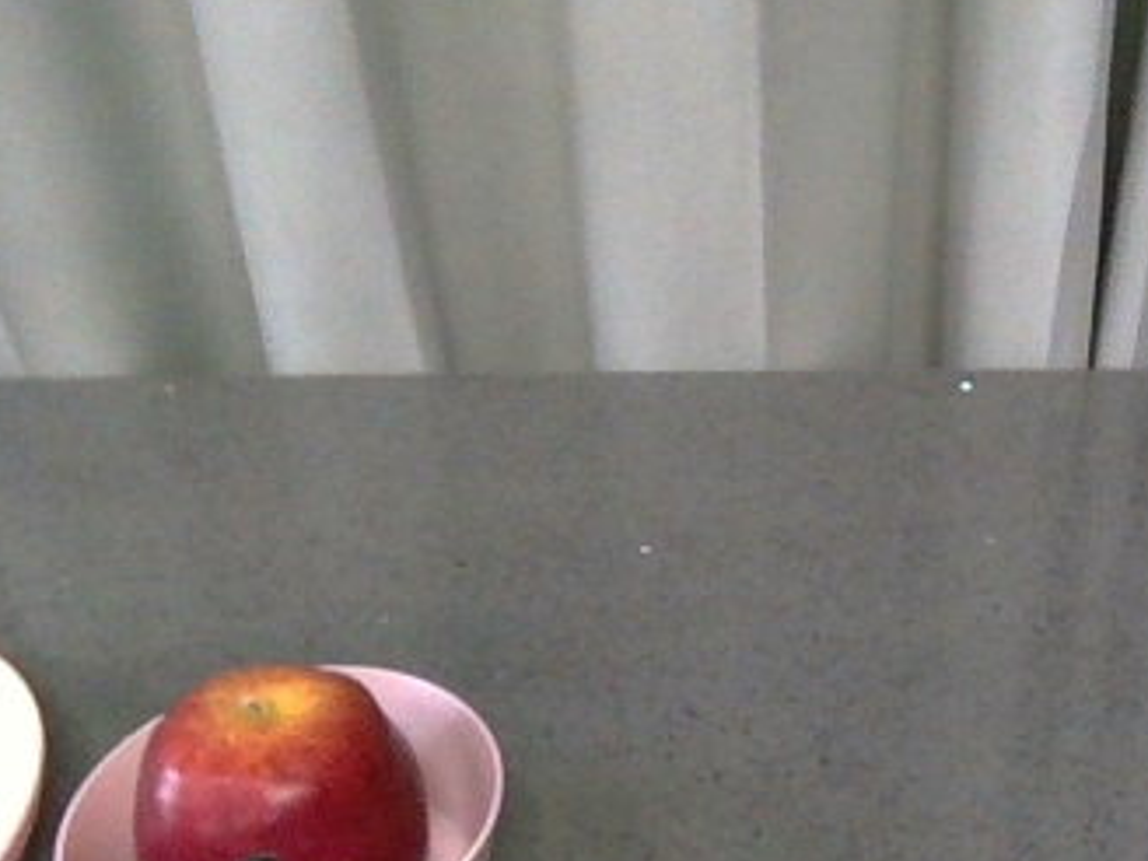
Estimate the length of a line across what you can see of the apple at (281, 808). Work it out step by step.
Actual span ≈ 7.6 cm
Opposite edges: (134, 808), (425, 808)
Apparent span = 425 - 134 = 291 px
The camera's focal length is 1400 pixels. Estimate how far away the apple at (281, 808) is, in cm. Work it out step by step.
Distance = focal length · actual span / apparent span = 1400 · 7.6 / 291 = 36.6 cm
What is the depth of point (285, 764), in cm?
35.9
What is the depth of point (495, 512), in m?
0.618
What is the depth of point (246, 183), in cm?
69.0
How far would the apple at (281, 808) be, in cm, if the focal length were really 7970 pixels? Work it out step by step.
Distance = focal length · actual span / apparent span = 7970 · 7.6 / 291 = 208.2 cm
